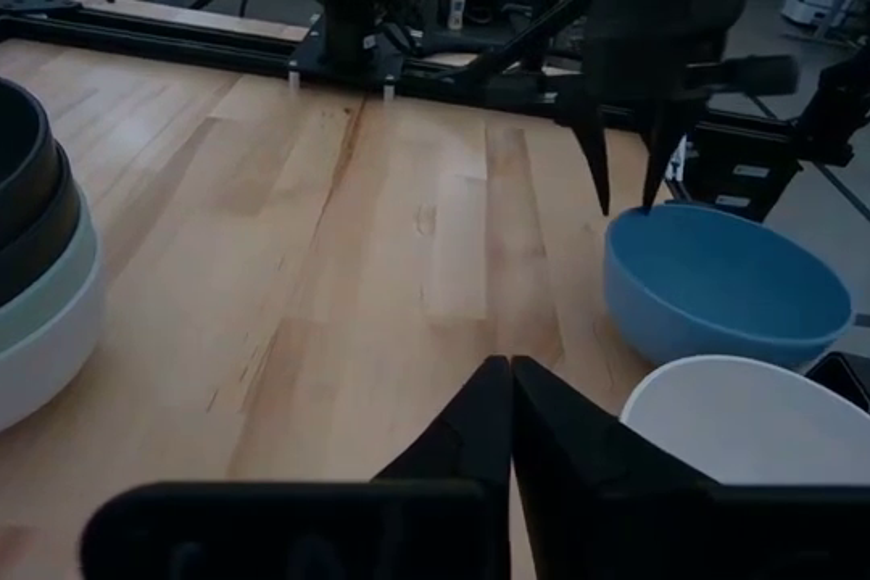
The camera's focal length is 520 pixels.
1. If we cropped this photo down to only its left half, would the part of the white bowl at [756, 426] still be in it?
No
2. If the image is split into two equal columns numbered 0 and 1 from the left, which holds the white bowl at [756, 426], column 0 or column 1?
Column 1
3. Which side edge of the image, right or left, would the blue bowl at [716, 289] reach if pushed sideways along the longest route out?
Left
